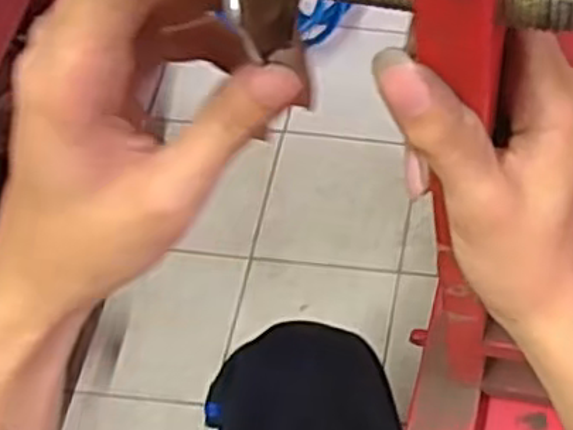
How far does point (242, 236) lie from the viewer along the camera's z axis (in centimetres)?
118.4

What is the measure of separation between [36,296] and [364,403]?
1.119 feet

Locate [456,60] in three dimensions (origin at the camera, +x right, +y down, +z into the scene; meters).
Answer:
(0.046, -0.042, 0.215)

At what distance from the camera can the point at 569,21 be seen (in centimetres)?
20.6

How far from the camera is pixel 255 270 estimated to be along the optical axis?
115.1 cm

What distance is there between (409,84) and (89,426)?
0.958m

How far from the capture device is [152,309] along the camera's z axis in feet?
3.881

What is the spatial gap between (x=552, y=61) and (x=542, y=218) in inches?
2.02

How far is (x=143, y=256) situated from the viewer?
10.91 inches

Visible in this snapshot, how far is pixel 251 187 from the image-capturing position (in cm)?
120.4

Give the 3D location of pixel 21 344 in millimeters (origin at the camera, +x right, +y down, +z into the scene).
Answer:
(-81, 42, 295)

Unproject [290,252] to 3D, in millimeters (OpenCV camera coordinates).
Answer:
(14, 51, 1143)

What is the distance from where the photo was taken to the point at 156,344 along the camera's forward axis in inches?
45.21

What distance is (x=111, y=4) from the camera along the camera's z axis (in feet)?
0.727

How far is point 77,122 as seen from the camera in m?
0.246
